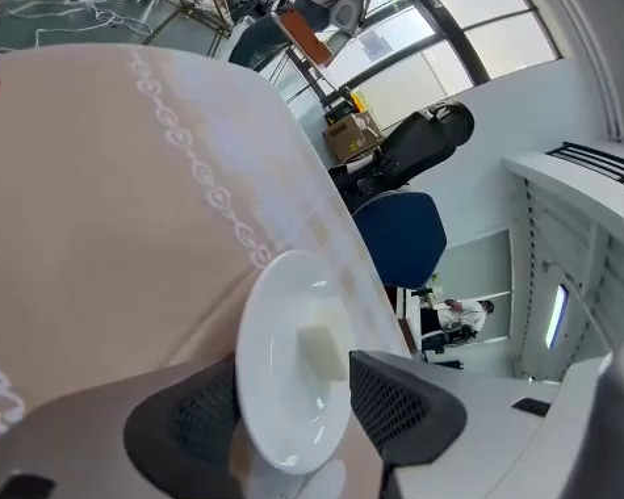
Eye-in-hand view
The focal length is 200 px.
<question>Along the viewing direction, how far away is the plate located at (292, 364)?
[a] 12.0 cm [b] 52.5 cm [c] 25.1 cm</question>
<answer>a</answer>
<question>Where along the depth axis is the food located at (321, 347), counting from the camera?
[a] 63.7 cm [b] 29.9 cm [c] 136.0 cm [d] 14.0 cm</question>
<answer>d</answer>
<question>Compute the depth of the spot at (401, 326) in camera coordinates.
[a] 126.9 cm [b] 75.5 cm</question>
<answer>a</answer>
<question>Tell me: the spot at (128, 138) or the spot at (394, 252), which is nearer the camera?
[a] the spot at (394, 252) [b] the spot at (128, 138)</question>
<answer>b</answer>
